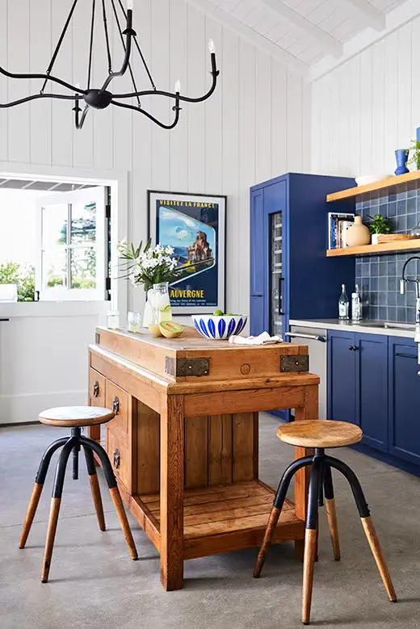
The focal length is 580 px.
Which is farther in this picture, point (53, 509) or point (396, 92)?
point (396, 92)

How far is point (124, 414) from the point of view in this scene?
2.91 m

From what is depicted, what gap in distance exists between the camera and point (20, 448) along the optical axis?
166 inches

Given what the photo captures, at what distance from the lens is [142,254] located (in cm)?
317

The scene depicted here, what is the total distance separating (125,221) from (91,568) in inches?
135

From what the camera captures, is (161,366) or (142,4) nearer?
(161,366)

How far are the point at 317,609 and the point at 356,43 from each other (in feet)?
15.4

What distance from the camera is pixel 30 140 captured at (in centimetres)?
486

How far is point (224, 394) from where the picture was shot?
223 centimetres

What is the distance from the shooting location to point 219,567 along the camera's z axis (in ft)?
7.81

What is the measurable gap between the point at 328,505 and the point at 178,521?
2.13 ft

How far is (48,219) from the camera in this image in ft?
18.3

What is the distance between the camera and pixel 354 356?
411cm

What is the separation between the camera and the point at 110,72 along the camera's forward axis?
8.62ft

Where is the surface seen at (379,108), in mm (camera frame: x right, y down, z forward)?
(1436, -1748, 4887)

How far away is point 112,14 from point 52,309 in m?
2.69

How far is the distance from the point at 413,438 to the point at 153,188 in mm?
3142

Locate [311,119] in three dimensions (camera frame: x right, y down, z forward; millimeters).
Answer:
(1037, -1999, 5891)

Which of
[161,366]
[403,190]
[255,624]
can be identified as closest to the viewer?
[255,624]

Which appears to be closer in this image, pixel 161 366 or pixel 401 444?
pixel 161 366

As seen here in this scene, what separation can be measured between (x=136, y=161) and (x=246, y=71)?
4.89ft

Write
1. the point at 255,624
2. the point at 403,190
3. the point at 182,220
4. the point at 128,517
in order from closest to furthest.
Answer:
the point at 255,624 < the point at 128,517 < the point at 403,190 < the point at 182,220

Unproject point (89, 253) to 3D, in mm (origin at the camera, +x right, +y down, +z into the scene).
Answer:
(-1161, -590, 5535)
